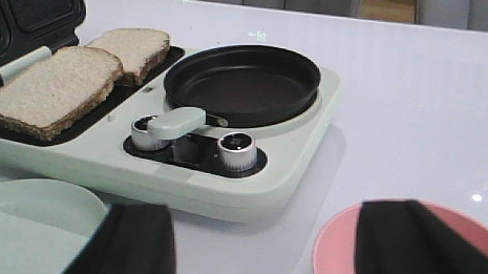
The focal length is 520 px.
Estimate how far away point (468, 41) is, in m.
0.813
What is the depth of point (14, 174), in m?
0.532
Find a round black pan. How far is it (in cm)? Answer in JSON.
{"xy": [251, 86], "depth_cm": 57.1}
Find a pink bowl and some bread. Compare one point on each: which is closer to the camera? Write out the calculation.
Pink bowl: pixel (335, 243), depth ≈ 36.3 cm
Bread: pixel (62, 86), depth ≈ 53.1 cm
Comparison: 36.3 < 53.1
Closer: pink bowl
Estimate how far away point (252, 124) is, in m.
0.477
